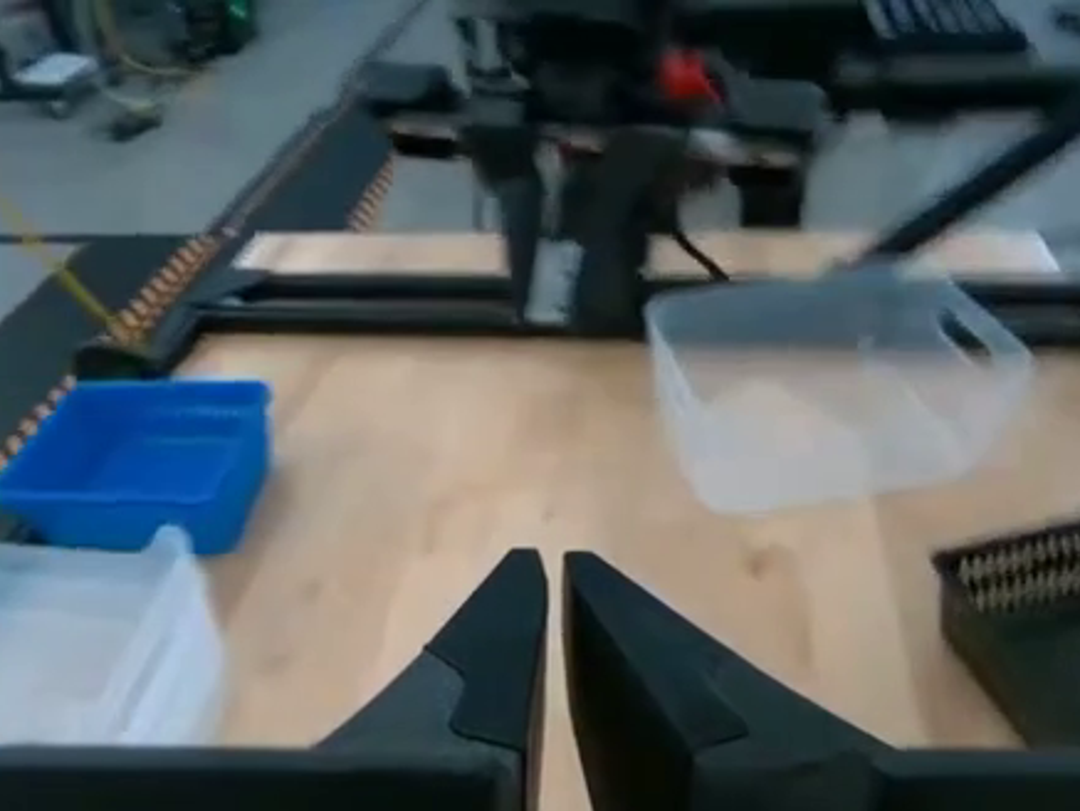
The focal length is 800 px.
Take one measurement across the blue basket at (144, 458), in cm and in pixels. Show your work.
True size ≈ 16.4 cm
Edges: (6, 468), (265, 468)
Apparent size = 265 − 6 = 259 px
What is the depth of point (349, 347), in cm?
67.7
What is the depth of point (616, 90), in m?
0.316
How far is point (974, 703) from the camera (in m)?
0.387
